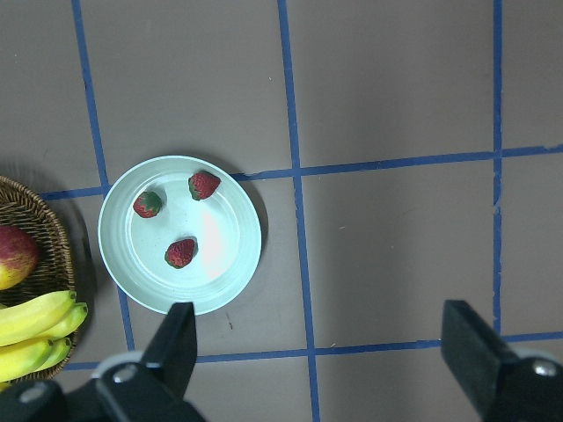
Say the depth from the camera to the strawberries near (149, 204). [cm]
Approximately 47.8 centimeters.
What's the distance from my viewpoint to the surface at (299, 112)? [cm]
It's 48.6 centimeters away.
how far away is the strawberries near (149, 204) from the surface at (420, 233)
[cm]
32.7 centimeters or so.
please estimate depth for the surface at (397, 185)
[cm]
It's 49.6 centimeters away.
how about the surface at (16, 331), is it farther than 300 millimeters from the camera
yes
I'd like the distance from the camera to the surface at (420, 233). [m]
That's 0.505 meters.
